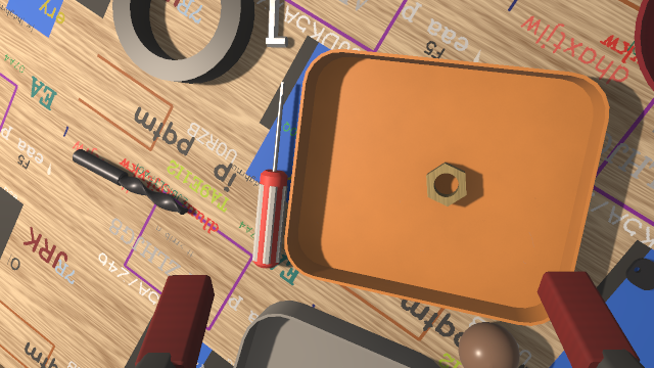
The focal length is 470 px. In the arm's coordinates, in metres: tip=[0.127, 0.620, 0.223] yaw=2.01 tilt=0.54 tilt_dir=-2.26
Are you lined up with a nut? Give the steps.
Nut: at (441, 196)
Where the gripper would land: (426, 178)
Gap right in the picture ≈ 0.011 m
Gap up in the picture ≈ -0.013 m
Picture right, in the arm's axes = (cos(yaw), sin(yaw)) = (cos(2.01), sin(2.01)) = (-0.425, 0.905)
Picture up, in the arm's axes = (-sin(yaw), cos(yaw)) = (-0.905, -0.425)
Move = gap right × picture right + gap up × picture up = 0.011 × (-0.425, 0.905) + (-0.013) × (-0.905, -0.425) = (0.007, 0.015) m
Target = tip + move = (0.127, 0.620) + (0.007, 0.015) = (0.134, 0.635) m
Distance to move = √(0.007² + 0.015²) = 0.017 m
Lined up (within 0.02 m)? 0.017 < 0.02, so yes
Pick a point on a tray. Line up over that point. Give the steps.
Tray: at (419, 128)
Where the gripper would land: (426, 178)
Gap right in the picture ≈ -0.006 m
Gap up in the picture ≈ 0.034 m
Picture right, in the arm's axes = (cos(yaw), sin(yaw)) = (cos(2.01), sin(2.01)) = (-0.425, 0.905)
Picture up, in the arm's axes = (-sin(yaw), cos(yaw)) = (-0.905, -0.425)
Move = gap right × picture right + gap up × picture up = -0.006 × (-0.425, 0.905) + 0.034 × (-0.905, -0.425) = (-0.028, -0.020) m
Target = tip + move = (0.127, 0.620) + (-0.028, -0.020) = (0.099, 0.600) m
Distance to move = √((-0.028)² + (-0.020)²) = 0.034 m
Lined up before the move (within 0.02 m)? 0.034 ≥ 0.02, so no
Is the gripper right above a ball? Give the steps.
Ball: at (488, 347)
Where the gripper would land: (426, 178)
Gap right in the picture ≈ 0.042 m
Gap up in the picture ≈ -0.107 m
Picture right, in the arm's axes = (cos(yaw), sin(yaw)) = (cos(2.01), sin(2.01)) = (-0.425, 0.905)
Picture up, in the arm's axes = (-sin(yaw), cos(yaw)) = (-0.905, -0.425)
Move = gap right × picture right + gap up × picture up = 0.042 × (-0.425, 0.905) + (-0.107) × (-0.905, -0.425) = (0.079, 0.083) m
Target = tip + move = (0.127, 0.620) + (0.079, 0.083) = (0.206, 0.703) m
Distance to move = √(0.079² + 0.083²) = 0.115 m
Lined up (within 0.02 m)? 0.115 ≥ 0.02, so no
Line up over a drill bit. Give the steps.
Drill bit: at (126, 181)
Where the gripper would land: (426, 178)
Gap right in the picture ≈ -0.247 m
Gap up in the picture ≈ -0.008 m
Picture right, in the arm's axes = (cos(yaw), sin(yaw)) = (cos(2.01), sin(2.01)) = (-0.425, 0.905)
Picture up, in the arm's axes = (-sin(yaw), cos(yaw)) = (-0.905, -0.425)
Move = gap right × picture right + gap up × picture up = -0.247 × (-0.425, 0.905) + (-0.008) × (-0.905, -0.425) = (0.112, -0.220) m
Target = tip + move = (0.127, 0.620) + (0.112, -0.220) = (0.239, 0.400) m
Distance to move = √(0.112² + (-0.220)²) = 0.247 m
Lined up before the move (within 0.02 m)? 0.247 ≥ 0.02, so no
